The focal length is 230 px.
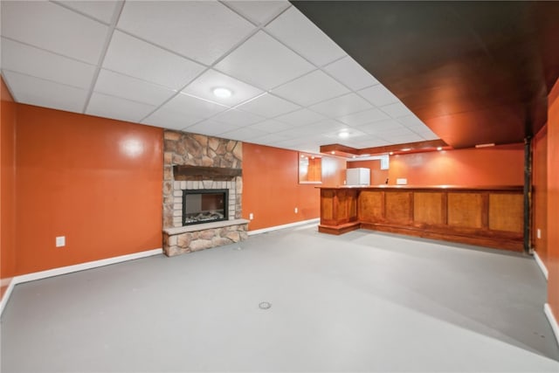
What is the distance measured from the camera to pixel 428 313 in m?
2.05

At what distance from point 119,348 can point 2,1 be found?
7.33 ft

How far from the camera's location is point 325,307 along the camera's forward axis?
2.16 m

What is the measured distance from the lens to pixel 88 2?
4.09 ft

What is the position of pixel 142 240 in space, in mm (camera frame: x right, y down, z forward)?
(-2265, 897, 3738)

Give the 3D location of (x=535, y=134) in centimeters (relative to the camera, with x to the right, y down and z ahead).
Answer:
(437, -88, 384)

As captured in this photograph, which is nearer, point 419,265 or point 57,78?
point 57,78

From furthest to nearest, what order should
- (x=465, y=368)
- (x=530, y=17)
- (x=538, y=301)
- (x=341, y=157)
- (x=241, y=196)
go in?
(x=341, y=157) → (x=241, y=196) → (x=538, y=301) → (x=465, y=368) → (x=530, y=17)

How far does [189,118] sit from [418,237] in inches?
206

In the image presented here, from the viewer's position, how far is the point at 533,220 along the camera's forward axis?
3859mm

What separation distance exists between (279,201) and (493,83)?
4.72 meters

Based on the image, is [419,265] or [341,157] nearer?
[419,265]

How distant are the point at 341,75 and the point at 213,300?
2528 millimetres

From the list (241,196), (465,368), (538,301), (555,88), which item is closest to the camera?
(465,368)

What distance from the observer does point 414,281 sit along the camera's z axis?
2.73 m

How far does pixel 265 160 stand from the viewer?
18.7 feet

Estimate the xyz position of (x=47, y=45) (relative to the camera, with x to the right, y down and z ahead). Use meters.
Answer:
(-1.68, -1.02, 1.63)

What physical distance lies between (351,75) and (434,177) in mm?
5349

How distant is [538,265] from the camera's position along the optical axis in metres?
3.31

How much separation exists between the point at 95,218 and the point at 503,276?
562 centimetres

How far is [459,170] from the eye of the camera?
5648mm

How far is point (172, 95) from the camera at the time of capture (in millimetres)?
2547

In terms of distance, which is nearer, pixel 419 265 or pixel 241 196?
pixel 419 265
